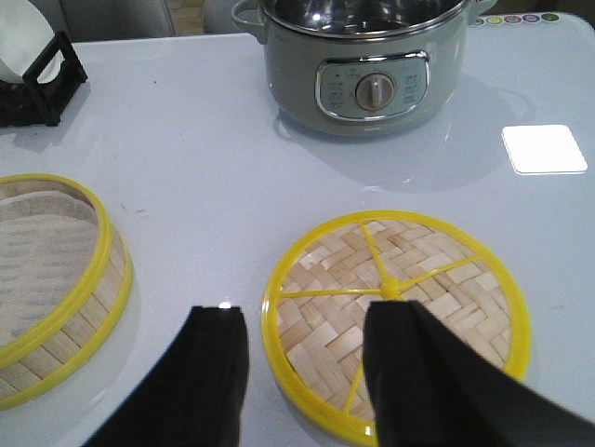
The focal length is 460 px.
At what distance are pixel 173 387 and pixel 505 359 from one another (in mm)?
336

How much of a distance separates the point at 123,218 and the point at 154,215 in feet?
0.114

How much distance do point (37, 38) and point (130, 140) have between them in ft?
0.657

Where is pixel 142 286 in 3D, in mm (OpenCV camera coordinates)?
(-147, 71, 445)

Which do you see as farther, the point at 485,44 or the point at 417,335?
the point at 485,44

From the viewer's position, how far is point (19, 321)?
39.3cm

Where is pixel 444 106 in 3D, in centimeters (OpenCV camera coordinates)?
(19.4, -13.6, 59.2)

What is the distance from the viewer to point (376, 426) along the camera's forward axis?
0.317 ft

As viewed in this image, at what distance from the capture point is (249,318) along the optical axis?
41.6cm

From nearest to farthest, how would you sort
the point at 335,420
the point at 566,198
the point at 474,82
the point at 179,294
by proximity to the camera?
the point at 335,420 → the point at 179,294 → the point at 566,198 → the point at 474,82

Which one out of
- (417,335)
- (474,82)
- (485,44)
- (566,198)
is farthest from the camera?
(485,44)

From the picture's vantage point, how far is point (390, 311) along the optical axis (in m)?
0.103

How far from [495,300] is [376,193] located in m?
0.172

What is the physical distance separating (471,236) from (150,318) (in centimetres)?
31.8

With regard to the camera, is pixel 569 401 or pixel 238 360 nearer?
pixel 238 360

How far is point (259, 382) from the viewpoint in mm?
375

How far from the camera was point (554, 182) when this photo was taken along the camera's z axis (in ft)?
1.611

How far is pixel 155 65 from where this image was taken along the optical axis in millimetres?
714

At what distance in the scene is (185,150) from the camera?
0.576m

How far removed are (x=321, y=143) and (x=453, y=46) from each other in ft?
0.589

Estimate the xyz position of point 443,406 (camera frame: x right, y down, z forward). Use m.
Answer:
(0.025, 0.032, 0.077)

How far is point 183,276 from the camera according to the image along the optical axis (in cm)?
44.9

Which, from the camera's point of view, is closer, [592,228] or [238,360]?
[238,360]
